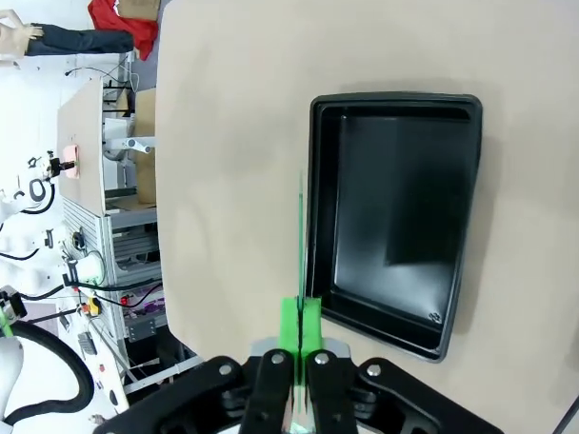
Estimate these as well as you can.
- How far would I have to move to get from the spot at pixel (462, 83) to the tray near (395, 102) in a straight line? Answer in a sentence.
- The straight-line distance between the spot at pixel (462, 83) and the tray near (395, 102) is 5.4 cm.
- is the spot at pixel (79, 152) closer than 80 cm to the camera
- no
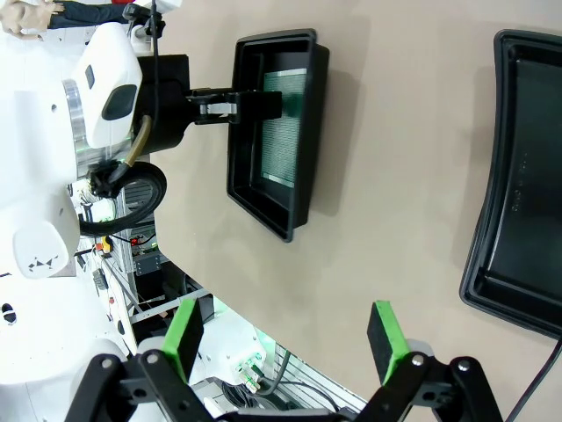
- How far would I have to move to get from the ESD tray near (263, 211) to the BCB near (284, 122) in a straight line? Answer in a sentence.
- The straight-line distance between the ESD tray near (263, 211) and the BCB near (284, 122) is 9.6 cm.
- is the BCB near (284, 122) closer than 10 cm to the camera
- no
